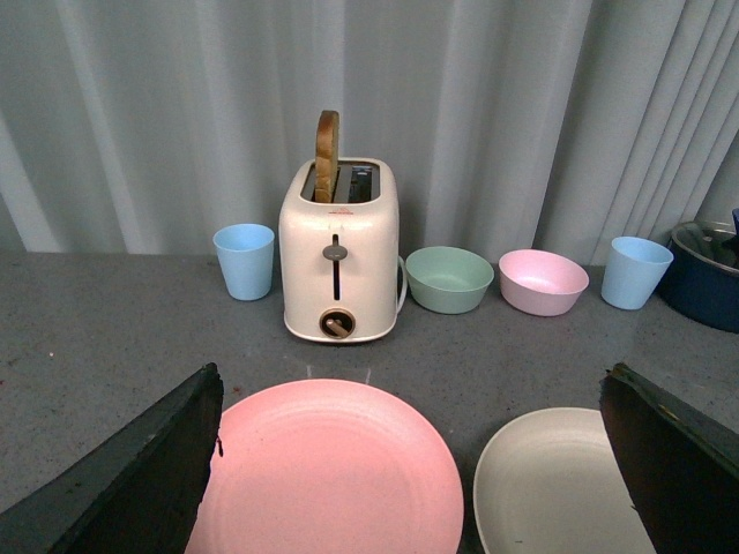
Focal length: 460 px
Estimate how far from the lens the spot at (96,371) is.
Maybe 49.6 cm.
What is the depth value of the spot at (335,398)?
About 45.3 cm from the camera.
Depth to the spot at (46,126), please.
It's 63.2 cm away.
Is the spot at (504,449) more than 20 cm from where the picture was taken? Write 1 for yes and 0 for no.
1
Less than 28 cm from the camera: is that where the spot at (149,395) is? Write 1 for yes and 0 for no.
0
